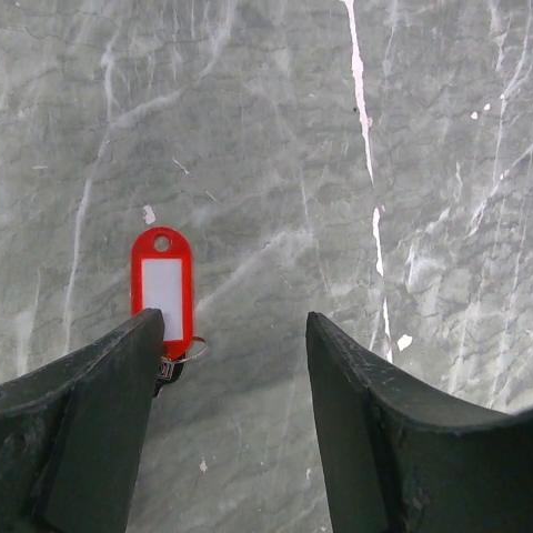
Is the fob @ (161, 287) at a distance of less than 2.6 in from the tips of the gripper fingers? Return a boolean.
True
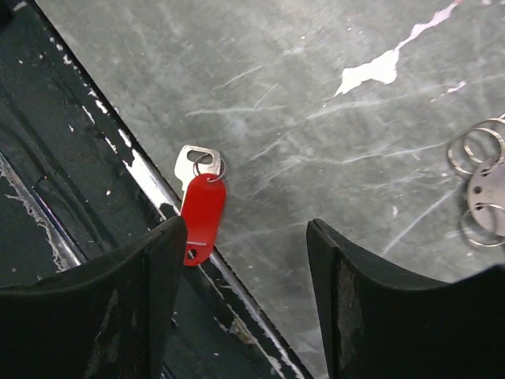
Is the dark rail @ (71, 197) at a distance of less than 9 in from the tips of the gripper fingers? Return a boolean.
True
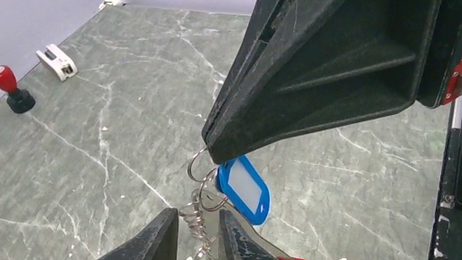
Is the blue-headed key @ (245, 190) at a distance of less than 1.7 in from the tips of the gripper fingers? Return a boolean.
True
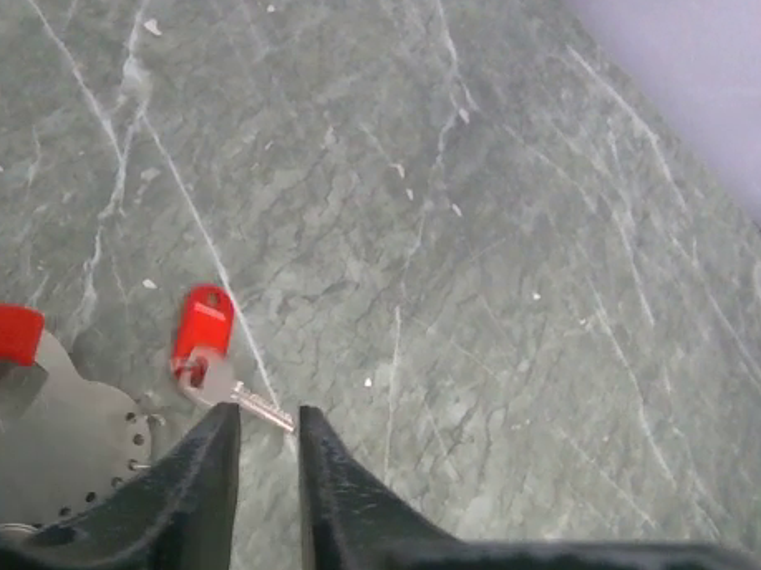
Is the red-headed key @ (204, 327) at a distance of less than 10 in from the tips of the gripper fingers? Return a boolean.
True
